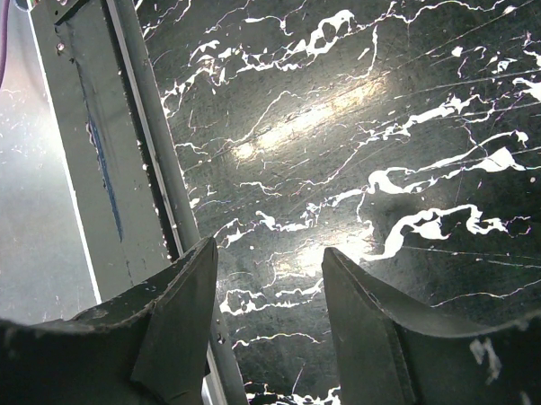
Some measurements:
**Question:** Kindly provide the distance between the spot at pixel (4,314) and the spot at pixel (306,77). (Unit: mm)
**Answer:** 536 mm

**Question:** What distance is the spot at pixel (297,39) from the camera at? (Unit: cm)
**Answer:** 29.5 cm

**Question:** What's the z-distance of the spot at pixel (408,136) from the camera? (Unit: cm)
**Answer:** 25.6 cm

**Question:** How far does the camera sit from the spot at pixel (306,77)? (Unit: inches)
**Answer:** 11.5 in

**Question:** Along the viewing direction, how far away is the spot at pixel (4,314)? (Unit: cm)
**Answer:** 50.1 cm

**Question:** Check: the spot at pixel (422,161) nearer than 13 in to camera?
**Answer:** yes

